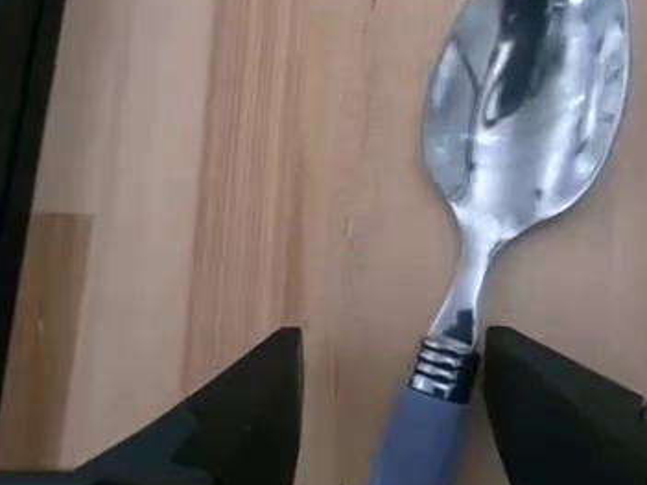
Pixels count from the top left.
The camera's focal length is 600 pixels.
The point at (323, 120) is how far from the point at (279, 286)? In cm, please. roughly 3.0 cm
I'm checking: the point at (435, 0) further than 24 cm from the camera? nope
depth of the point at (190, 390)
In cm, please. roughly 10.1 cm
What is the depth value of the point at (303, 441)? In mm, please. roughly 96 mm
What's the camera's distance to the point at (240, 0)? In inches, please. roughly 4.5 in
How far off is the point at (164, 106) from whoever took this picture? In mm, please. roughly 112 mm
